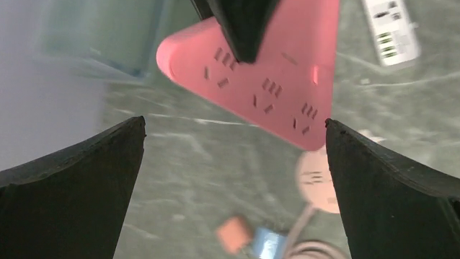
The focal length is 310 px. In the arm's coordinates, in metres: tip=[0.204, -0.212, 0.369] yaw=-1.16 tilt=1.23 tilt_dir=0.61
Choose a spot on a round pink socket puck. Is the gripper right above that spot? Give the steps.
Round pink socket puck: pixel (313, 179)
Where the gripper would land: (308, 148)
Error right in the picture ≈ -0.064 m
Error up in the picture ≈ -0.019 m
Picture right, in the arm's axes = (cos(yaw), sin(yaw)) = (cos(-1.16), sin(-1.16)) = (0.399, -0.917)
Picture up, in the arm's axes = (-sin(yaw), cos(yaw)) = (0.917, 0.399)
Move = error right × picture right + error up × picture up = -0.064 × (0.399, -0.917) + (-0.019) × (0.917, 0.399) = (-0.043, 0.051) m
Goal = tip + move = (0.204, -0.212) + (-0.043, 0.051) = (0.161, -0.161) m
Distance to move = √((-0.043)² + 0.051²) = 0.067 m
Lined up (within 0.02 m)? 0.067 ≥ 0.02, so no
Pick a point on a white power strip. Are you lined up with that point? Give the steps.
White power strip: pixel (392, 27)
Where the gripper would land: (308, 148)
Error right in the picture ≈ 0.064 m
Error up in the picture ≈ 0.189 m
Picture right, in the arm's axes = (cos(yaw), sin(yaw)) = (cos(-1.16), sin(-1.16)) = (0.399, -0.917)
Picture up, in the arm's axes = (-sin(yaw), cos(yaw)) = (0.917, 0.399)
Move = error right × picture right + error up × picture up = 0.064 × (0.399, -0.917) + 0.189 × (0.917, 0.399) = (0.199, 0.017) m
Goal = tip + move = (0.204, -0.212) + (0.199, 0.017) = (0.403, -0.195) m
Distance to move = √(0.199² + 0.017²) = 0.200 m
Lined up (within 0.02 m)? 0.200 ≥ 0.02, so no
